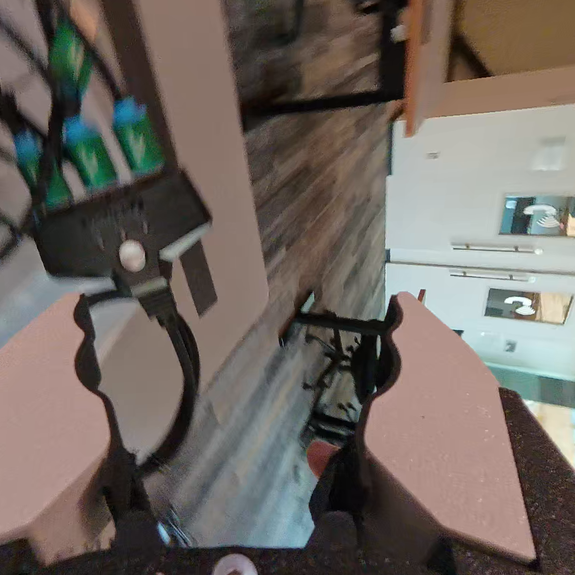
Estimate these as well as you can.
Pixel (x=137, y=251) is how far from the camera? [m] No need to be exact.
0.2
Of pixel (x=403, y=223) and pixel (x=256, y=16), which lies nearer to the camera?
pixel (x=256, y=16)
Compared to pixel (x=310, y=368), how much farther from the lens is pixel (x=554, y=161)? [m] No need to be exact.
1.0
